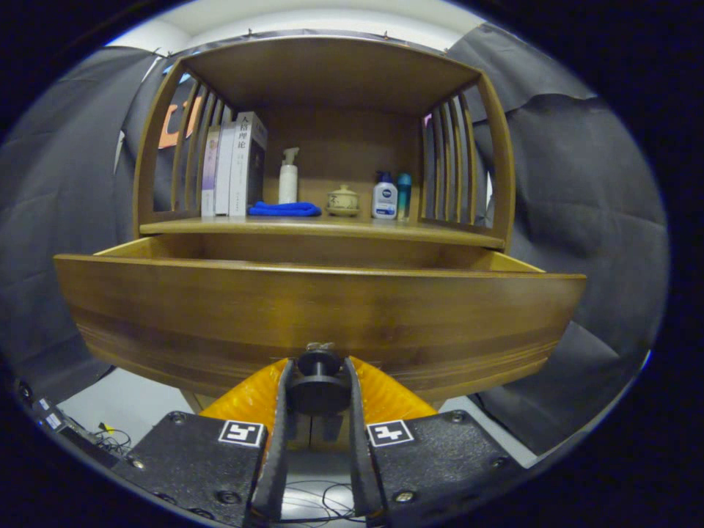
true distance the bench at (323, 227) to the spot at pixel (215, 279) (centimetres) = 16
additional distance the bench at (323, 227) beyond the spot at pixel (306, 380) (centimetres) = 17
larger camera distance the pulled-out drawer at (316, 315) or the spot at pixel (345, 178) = spot at pixel (345, 178)
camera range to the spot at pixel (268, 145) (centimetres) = 52
